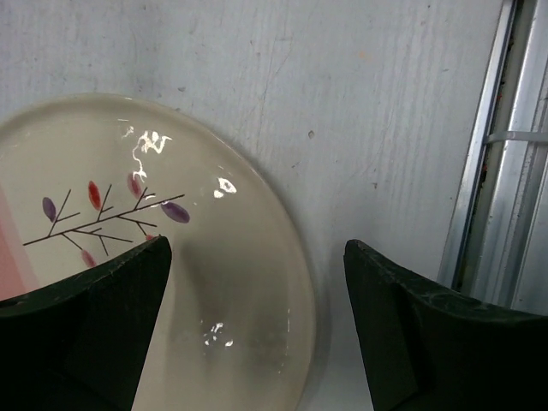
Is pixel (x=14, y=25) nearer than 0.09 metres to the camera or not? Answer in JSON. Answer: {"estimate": false}
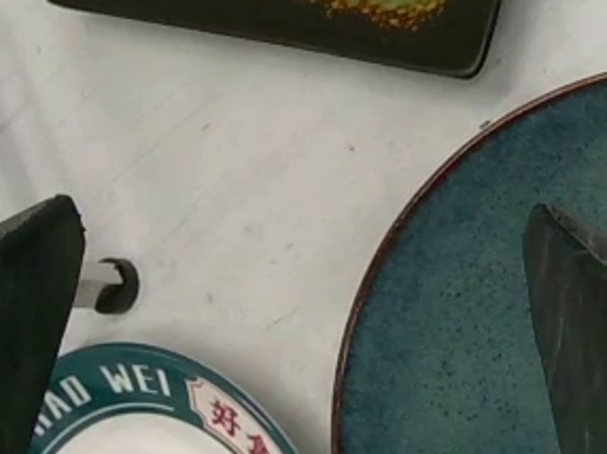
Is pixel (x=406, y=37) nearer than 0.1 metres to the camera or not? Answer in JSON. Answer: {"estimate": false}
